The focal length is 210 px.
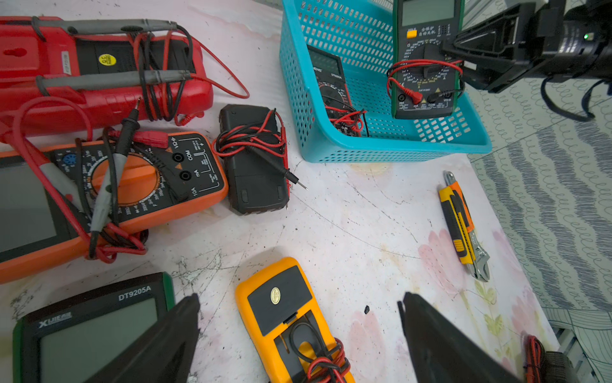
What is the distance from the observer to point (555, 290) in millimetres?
490

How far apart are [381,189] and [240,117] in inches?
9.83

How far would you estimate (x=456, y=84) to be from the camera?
28.8cm

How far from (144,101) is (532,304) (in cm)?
73.1

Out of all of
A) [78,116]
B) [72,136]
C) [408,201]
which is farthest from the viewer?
[408,201]

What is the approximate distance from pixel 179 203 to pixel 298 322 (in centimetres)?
14.7

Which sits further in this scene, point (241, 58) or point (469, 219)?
point (469, 219)

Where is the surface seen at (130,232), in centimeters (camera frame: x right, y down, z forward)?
(-13.9, 3.5, 17.3)

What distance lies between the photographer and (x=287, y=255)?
0.839ft

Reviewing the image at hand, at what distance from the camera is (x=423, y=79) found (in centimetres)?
29.7

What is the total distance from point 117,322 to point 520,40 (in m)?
0.473

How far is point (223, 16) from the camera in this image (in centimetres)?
35.0

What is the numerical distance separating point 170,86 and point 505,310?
616 mm

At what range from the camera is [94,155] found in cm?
17.2

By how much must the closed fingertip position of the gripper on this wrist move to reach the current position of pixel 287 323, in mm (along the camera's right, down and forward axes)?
(-13, 66, 100)

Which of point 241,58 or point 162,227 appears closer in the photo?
point 162,227

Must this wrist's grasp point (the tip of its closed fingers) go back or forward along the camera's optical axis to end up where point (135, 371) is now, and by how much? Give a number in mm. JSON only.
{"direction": "back", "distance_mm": 35}

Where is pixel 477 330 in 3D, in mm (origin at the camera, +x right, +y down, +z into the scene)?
(283, 218, 346)

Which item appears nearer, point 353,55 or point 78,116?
point 78,116

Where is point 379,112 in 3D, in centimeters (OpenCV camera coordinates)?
(16.0, -14.2, 44.2)

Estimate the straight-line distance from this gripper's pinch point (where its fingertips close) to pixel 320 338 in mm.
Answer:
132

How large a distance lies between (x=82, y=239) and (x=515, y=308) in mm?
650

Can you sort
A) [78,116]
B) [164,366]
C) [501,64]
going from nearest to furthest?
[164,366] → [78,116] → [501,64]

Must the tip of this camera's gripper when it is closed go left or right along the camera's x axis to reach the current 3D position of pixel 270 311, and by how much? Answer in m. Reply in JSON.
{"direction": "left", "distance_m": 0.029}

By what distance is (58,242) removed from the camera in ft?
0.475

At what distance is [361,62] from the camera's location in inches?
17.30

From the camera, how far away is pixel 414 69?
11.73 inches
